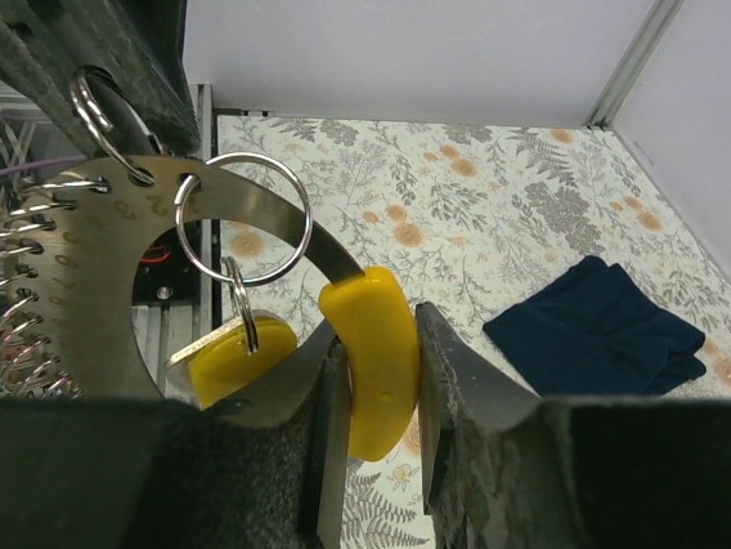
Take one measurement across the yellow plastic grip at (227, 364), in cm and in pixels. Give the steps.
Physical size: about 2.2 cm
Edges: (193, 386), (288, 327)
Size in pixels = sqrt((288 - 193)^2 + (386 - 327)^2) = 112 px
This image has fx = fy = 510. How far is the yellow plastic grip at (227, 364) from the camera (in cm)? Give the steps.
Depth = focal length * physical size / size in pixels = 510 * 2.2 / 112 = 10.0 cm
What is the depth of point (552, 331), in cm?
55.2
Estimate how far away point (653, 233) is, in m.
0.76
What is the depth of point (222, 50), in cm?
73.1
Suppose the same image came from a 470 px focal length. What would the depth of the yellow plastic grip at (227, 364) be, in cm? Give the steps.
Depth = focal length * physical size / size in pixels = 470 * 2.2 / 112 = 9.2 cm
